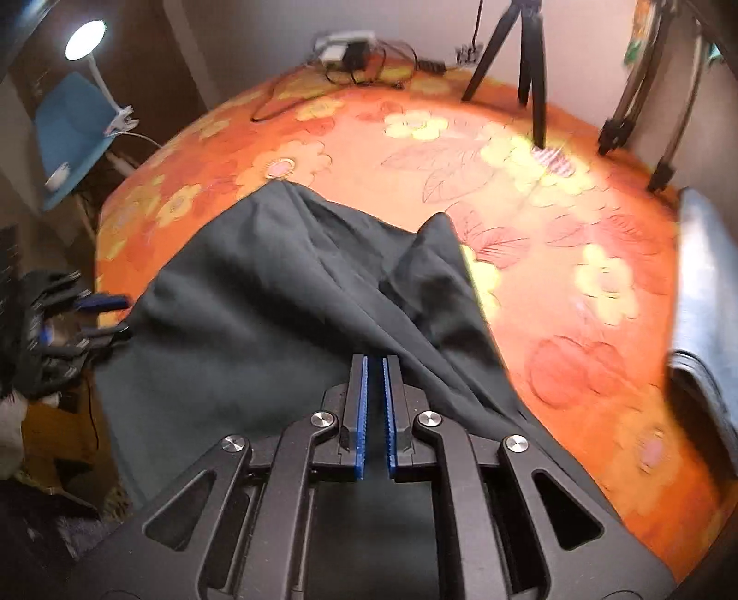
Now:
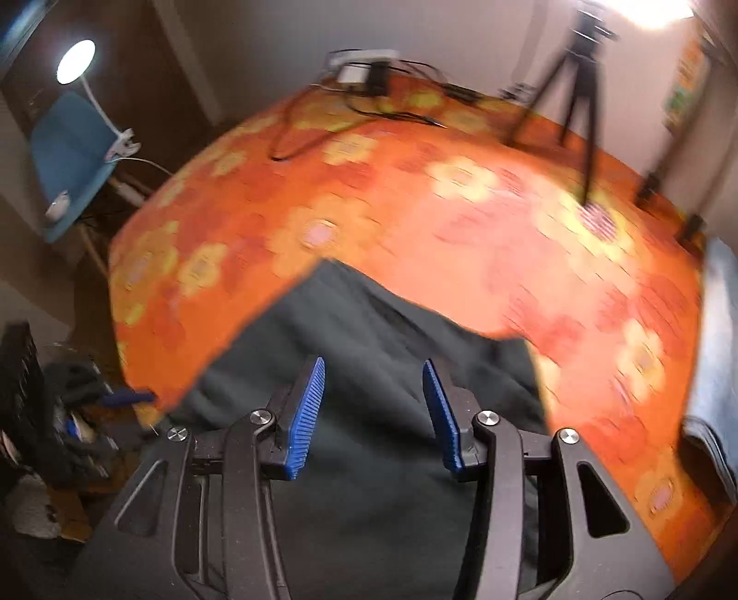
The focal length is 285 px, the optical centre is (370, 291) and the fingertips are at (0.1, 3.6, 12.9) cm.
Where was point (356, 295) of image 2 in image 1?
[295, 201]
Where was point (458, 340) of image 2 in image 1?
[384, 235]
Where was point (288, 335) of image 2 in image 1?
[229, 231]
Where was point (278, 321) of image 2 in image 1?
[224, 221]
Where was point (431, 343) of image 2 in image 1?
[357, 236]
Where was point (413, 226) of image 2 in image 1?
[362, 158]
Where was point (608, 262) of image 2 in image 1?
[562, 193]
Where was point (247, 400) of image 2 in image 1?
[190, 291]
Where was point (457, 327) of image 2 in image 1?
[385, 225]
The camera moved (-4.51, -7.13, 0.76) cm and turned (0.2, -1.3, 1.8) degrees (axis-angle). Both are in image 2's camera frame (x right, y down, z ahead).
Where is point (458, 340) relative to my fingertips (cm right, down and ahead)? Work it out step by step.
In image 1: (384, 235)
Lens distortion: small
Without the rotation = (384, 235) rotated by (-0.2, 1.3, -1.8) degrees = (389, 235)
Parallax in y = 235 - 340 = -105 px
Pixels from centre = 235 - 291 = -56 px
Depth = (focal length * move down - pixels from centre * move ahead) / parallax = (285 * (-7.13) - (-56) * 0.76) / (-105) = (-2032.05 - (-42.56)) / (-105) = -1989.49 / (-105) = 18.9 cm
Right of the camera: about 6.2 cm
Down from the camera: about 3.5 cm
Offset = (right, down, depth) - fingertips = (6.2, 3.5, 18.9) - (0.1, 3.6, 12.9) = (6.1, -0.1, 6.0) cm
Would the fingertips close on that exact spot? no
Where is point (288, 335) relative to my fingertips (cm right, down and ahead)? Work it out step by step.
In image 1: (229, 231)
Lens distortion: too large to triangulate
Estimated depth: about 18.7 cm
Right of the camera: about -5.6 cm
Down from the camera: about 3.0 cm
Offset = (right, down, depth) - fingertips = (-5.6, 3.0, 18.7) - (0.1, 3.6, 12.9) = (-5.7, -0.6, 5.8) cm
Would the fingertips close on that exact spot? no
